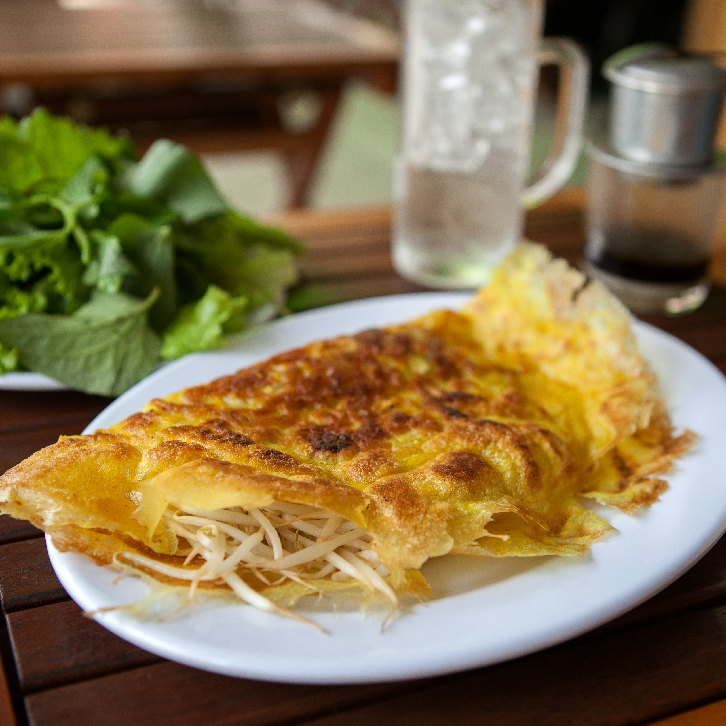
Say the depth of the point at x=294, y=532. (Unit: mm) 415mm
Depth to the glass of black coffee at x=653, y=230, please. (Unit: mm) 639mm
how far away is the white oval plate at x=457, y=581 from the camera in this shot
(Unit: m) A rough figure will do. 0.41m
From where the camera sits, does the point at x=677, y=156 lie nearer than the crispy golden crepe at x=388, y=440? No
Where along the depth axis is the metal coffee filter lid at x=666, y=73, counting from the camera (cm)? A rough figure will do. 58cm
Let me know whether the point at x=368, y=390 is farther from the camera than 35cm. Yes
